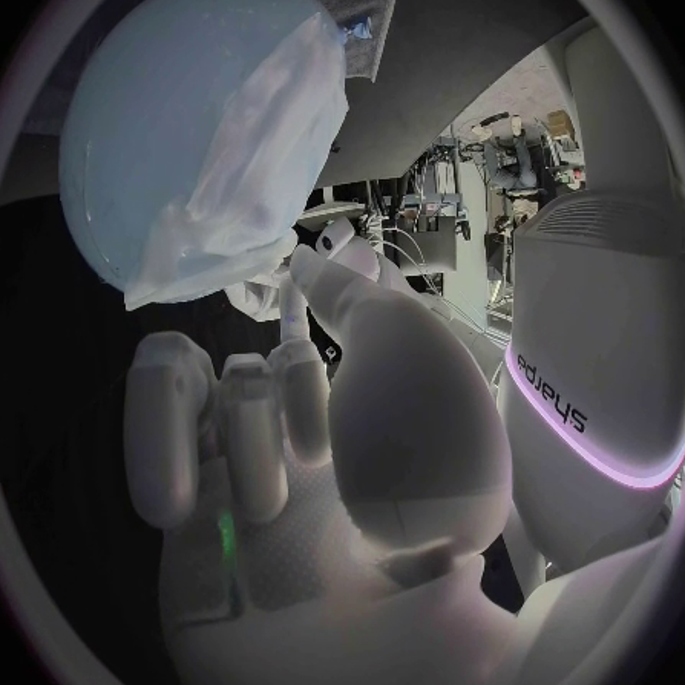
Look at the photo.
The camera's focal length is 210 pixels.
Query: Distance of the surface at <466, 127> from the lens in centimeters? Digits only.
Result: 148.2
Query: How far do you reckon the surface at <402, 183> is from the surface at <363, 134> in centimeters? Digits only.
Result: 45.8
Query: How far from the camera would you say the surface at <244, 328> is in centimeters? Digits only.
Result: 122.6
Query: i need the depth for the surface at <363, 134>
(Unit: centimeters) Digits only.
Result: 31.2
Query: What's the camera depth reading for the surface at <434, 184> in centimeters? Digits only.
Result: 154.3
Query: Please report the distance between the lens and the surface at <150, 321>. (Unit: centimeters) Digits only.
Result: 53.4
